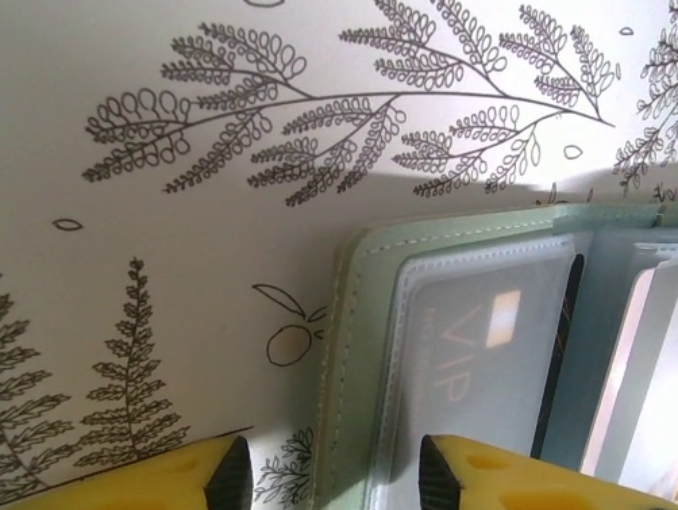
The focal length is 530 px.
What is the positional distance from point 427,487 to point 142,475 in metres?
0.046

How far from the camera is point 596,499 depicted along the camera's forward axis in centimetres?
6.6

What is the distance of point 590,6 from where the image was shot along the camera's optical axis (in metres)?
0.106

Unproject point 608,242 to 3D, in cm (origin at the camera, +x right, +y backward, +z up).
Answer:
(5.8, -11.5, 0.3)

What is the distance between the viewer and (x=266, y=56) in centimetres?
7.4

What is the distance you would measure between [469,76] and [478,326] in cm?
4.5

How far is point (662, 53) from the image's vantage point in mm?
124

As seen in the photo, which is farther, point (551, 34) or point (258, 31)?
point (551, 34)

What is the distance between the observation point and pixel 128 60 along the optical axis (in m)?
0.064

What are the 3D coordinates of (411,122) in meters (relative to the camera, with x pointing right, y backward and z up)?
(0.012, -0.091, 0.023)

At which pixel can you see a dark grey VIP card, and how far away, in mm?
(482,360), 103 mm

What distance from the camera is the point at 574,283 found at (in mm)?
118

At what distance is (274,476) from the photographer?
0.322 ft

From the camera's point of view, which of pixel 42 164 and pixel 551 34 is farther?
pixel 551 34

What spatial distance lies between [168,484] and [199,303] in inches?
1.01

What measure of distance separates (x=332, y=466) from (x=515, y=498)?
1.19 inches

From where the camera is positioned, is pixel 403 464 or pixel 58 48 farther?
pixel 403 464

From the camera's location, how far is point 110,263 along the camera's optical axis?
0.070 meters
